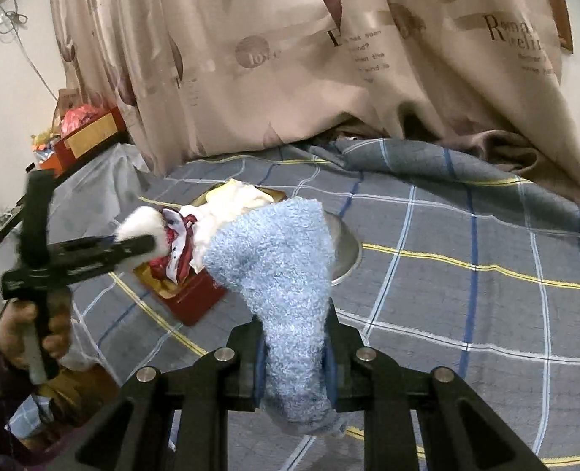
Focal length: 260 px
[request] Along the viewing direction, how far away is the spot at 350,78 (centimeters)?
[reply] Around 43.2 centimeters.
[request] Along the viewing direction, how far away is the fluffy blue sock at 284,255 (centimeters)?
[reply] Around 10.0 centimeters.
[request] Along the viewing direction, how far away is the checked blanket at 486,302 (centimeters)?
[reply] Around 21.7 centimeters.
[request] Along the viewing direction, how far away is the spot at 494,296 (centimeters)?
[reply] Around 21.9 centimeters.
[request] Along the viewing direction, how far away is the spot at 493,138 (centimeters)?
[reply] Around 30.3 centimeters.
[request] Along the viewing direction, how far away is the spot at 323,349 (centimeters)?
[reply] Around 8.7 centimeters.
